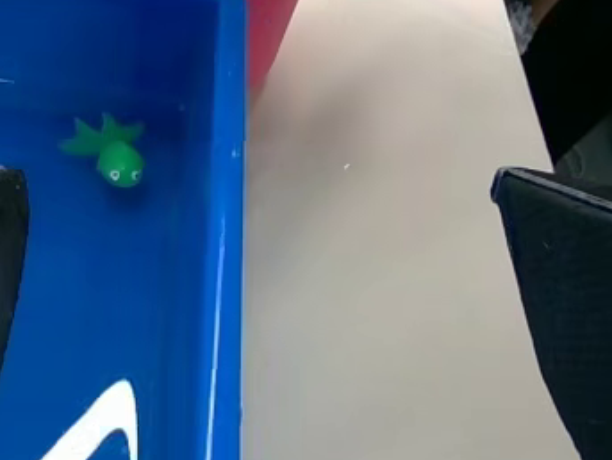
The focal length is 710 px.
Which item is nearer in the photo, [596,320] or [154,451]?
[596,320]

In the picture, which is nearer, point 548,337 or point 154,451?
point 548,337

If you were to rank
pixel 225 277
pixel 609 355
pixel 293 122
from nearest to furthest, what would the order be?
pixel 609 355, pixel 225 277, pixel 293 122

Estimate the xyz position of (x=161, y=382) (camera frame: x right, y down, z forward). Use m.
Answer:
(-0.047, 0.049, 0.224)

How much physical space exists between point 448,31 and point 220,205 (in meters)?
0.300

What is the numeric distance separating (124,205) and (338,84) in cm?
16.5

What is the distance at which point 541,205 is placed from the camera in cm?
9.2

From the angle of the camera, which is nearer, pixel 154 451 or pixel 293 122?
pixel 154 451

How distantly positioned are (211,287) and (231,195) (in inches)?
1.32

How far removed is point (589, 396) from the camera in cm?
8.3

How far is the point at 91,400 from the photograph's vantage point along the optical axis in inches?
8.43

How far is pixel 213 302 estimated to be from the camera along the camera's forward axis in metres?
0.185

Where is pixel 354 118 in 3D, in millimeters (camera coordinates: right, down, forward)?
(24, -58, 370)

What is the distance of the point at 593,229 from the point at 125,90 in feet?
0.769

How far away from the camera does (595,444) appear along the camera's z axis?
82 millimetres

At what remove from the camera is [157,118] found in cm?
29.0

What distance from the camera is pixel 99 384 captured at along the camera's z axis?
0.716 feet

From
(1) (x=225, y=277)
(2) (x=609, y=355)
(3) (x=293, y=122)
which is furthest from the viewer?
(3) (x=293, y=122)

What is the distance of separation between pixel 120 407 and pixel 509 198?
0.511ft

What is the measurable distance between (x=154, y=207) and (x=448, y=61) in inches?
9.30

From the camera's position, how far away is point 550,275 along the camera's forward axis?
91 millimetres

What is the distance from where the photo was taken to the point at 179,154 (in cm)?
28.5

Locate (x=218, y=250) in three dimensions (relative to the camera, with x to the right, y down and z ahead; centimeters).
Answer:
(-2.5, 0.6, 19.6)
